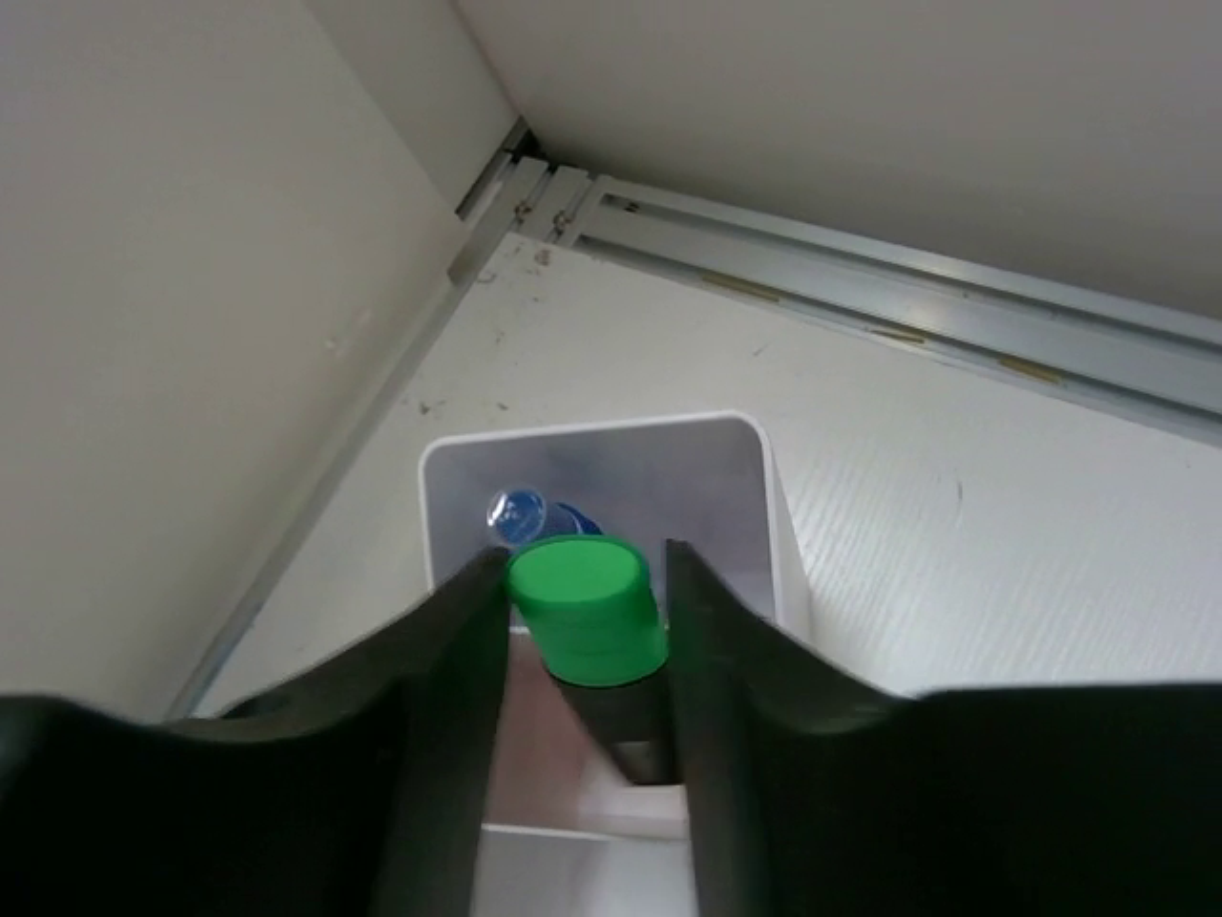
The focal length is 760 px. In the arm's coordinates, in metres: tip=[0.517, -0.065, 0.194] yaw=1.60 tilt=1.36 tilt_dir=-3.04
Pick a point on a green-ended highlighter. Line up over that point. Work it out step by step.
Green-ended highlighter: pixel (579, 608)
Where the gripper would land: (588, 561)
Error right in the image ≈ 0.004 m
Error up in the image ≈ -0.013 m
Image right, in the arm's axes = (cos(yaw), sin(yaw)) = (cos(1.60), sin(1.60)) = (-0.029, 1.000)
Image up, in the arm's axes = (-sin(yaw), cos(yaw)) = (-1.000, -0.029)
Move = error right × image right + error up × image up = 0.004 × (-0.029, 1.000) + (-0.013) × (-1.000, -0.029) = (0.013, 0.004) m
Goal = tip + move = (0.517, -0.065) + (0.013, 0.004) = (0.530, -0.061) m
Distance to move = √(0.013² + 0.004²) = 0.014 m
Already lined up (within 0.02 m)? 0.014 < 0.02, so yes
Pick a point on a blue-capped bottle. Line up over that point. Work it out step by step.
Blue-capped bottle: pixel (516, 512)
Where the gripper would land: (588, 561)
Error right in the image ≈ -0.030 m
Error up in the image ≈ 0.026 m
Image right, in the arm's axes = (cos(yaw), sin(yaw)) = (cos(1.60), sin(1.60)) = (-0.029, 1.000)
Image up, in the arm's axes = (-sin(yaw), cos(yaw)) = (-1.000, -0.029)
Move = error right × image right + error up × image up = -0.030 × (-0.029, 1.000) + 0.026 × (-1.000, -0.029) = (-0.025, -0.031) m
Goal = tip + move = (0.517, -0.065) + (-0.025, -0.031) = (0.492, -0.096) m
Distance to move = √((-0.025)² + (-0.031)²) = 0.040 m
Already lined up (within 0.02 m)? 0.040 ≥ 0.02, so no
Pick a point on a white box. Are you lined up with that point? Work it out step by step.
White box: pixel (764, 501)
Where the gripper would land: (588, 561)
Error right in the image ≈ 0.029 m
Error up in the image ≈ 0.029 m
Image right, in the arm's axes = (cos(yaw), sin(yaw)) = (cos(1.60), sin(1.60)) = (-0.029, 1.000)
Image up, in the arm's axes = (-sin(yaw), cos(yaw)) = (-1.000, -0.029)
Move = error right × image right + error up × image up = 0.029 × (-0.029, 1.000) + 0.029 × (-1.000, -0.029) = (-0.030, 0.028) m
Goal = tip + move = (0.517, -0.065) + (-0.030, 0.028) = (0.487, -0.037) m
Distance to move = √((-0.030)² + 0.028²) = 0.041 m
Lined up (within 0.02 m)? 0.041 ≥ 0.02, so no
